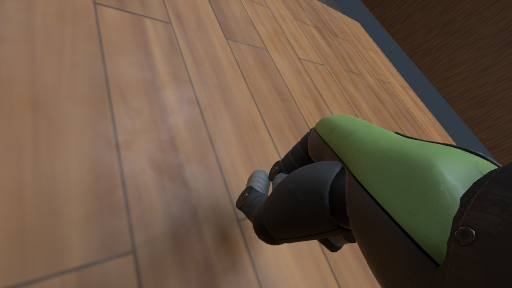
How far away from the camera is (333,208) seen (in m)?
0.09

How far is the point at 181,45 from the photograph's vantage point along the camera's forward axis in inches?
11.33

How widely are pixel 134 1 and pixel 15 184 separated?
24.2cm

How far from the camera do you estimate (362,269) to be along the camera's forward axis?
248 mm

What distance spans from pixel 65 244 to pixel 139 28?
22.6cm

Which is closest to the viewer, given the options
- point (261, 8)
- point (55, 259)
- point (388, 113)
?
point (55, 259)

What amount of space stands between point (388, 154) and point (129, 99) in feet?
0.68

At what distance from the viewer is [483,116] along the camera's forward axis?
5.39m

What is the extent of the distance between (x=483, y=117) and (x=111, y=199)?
7408 mm

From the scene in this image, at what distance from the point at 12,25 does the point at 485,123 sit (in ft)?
24.41

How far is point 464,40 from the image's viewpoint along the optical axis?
5588 millimetres

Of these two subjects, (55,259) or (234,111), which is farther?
(234,111)

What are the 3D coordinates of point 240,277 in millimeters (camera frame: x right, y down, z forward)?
(-12, 99, 179)

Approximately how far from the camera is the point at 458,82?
5.71 metres

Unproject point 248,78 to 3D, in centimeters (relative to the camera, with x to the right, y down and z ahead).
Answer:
(-1.0, -8.9, 32.5)

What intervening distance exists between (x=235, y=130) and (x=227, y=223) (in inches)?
3.98

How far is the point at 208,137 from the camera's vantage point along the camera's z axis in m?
0.23

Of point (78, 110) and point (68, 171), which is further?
point (78, 110)

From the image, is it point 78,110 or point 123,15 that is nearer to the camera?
point 78,110

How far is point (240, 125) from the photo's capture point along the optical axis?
0.27m

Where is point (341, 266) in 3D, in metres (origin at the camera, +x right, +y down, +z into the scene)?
(0.084, 0.120, 0.235)

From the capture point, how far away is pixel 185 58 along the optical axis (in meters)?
0.28

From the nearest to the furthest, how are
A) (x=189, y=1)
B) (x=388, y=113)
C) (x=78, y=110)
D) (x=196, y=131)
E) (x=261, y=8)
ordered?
1. (x=78, y=110)
2. (x=196, y=131)
3. (x=189, y=1)
4. (x=261, y=8)
5. (x=388, y=113)
